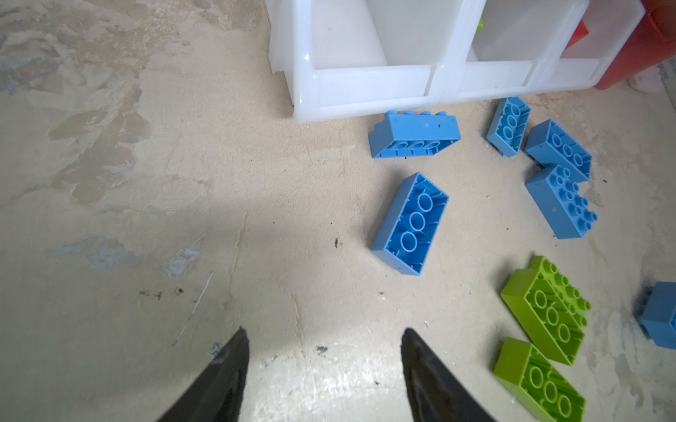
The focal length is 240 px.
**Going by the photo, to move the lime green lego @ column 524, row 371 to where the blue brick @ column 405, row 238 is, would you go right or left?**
Left.

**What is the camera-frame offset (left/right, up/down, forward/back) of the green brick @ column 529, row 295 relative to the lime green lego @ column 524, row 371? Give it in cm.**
Right 1.8 cm, up 4.8 cm and forward 1.6 cm.

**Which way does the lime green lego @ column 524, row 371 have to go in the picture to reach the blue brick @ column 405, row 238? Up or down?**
Up.

